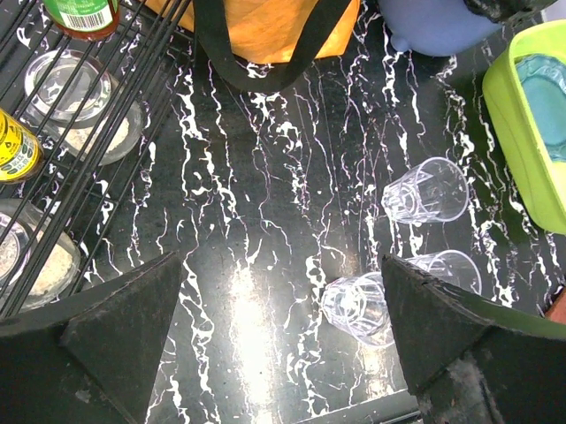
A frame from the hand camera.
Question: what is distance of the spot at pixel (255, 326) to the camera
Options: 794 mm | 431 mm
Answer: 431 mm

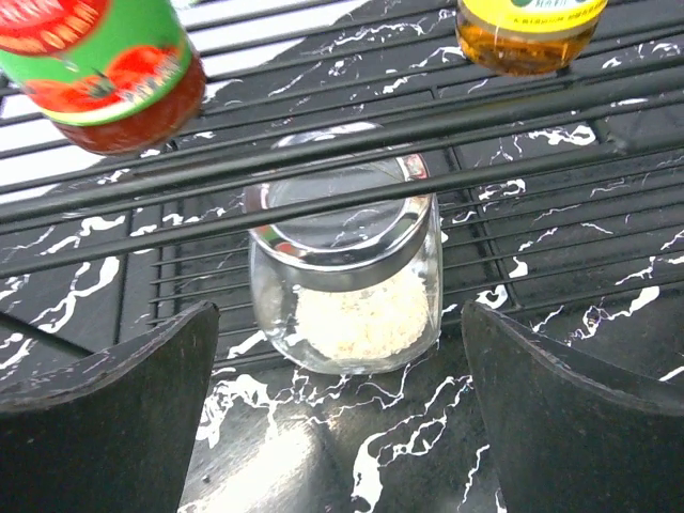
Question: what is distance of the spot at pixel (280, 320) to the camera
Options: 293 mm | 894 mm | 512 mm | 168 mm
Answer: 168 mm

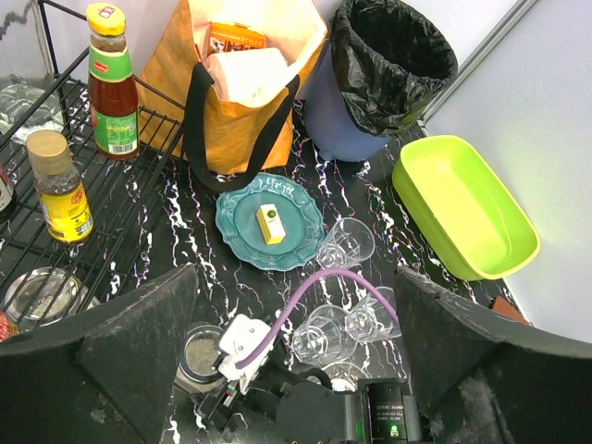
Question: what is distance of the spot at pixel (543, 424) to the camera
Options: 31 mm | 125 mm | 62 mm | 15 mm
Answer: 62 mm

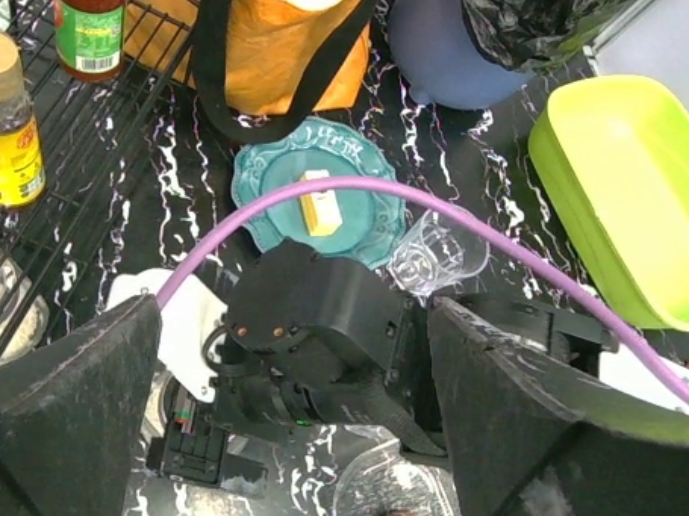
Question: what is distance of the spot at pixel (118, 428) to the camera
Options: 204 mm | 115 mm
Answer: 115 mm

